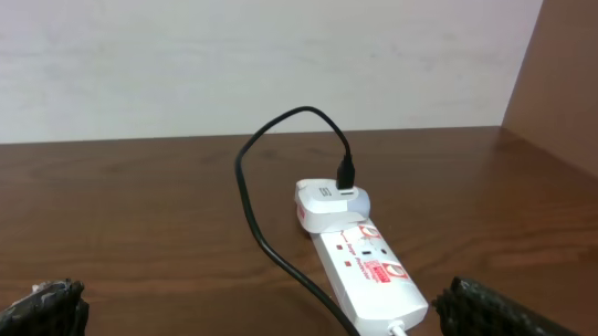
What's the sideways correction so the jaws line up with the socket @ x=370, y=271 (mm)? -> right: 94 millimeters
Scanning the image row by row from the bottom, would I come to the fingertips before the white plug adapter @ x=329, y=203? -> yes
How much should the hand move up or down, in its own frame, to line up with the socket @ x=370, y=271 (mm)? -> down: 119 millimeters
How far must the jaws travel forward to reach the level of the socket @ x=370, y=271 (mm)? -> approx. 171 millimeters
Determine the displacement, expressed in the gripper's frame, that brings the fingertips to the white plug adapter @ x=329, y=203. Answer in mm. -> right: 69 millimeters; down: 89 millimeters; forward: 234 millimeters
